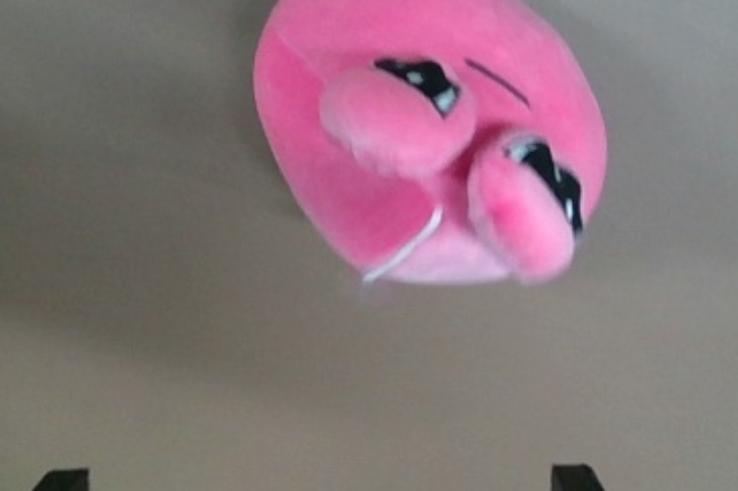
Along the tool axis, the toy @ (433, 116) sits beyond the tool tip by 11.9 cm.
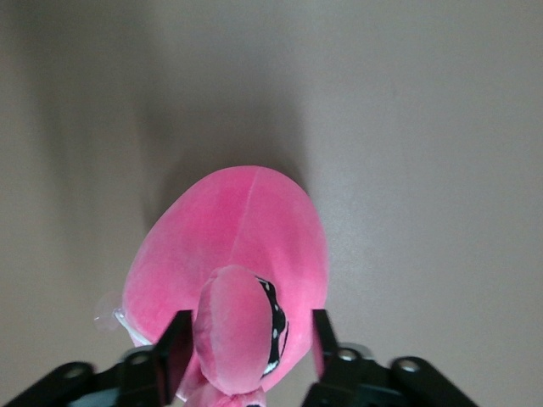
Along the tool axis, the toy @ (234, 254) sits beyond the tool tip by 3.4 cm.
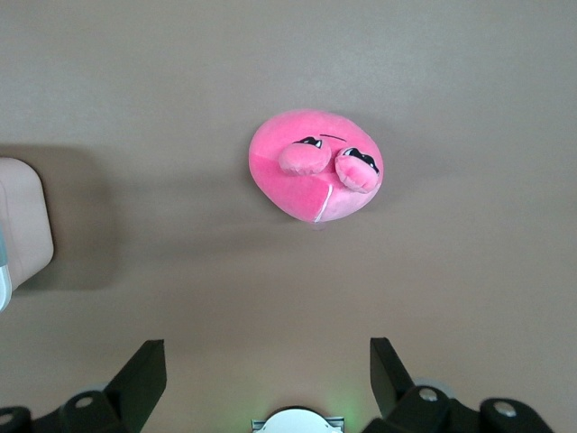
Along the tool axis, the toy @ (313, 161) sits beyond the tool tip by 21.2 cm.
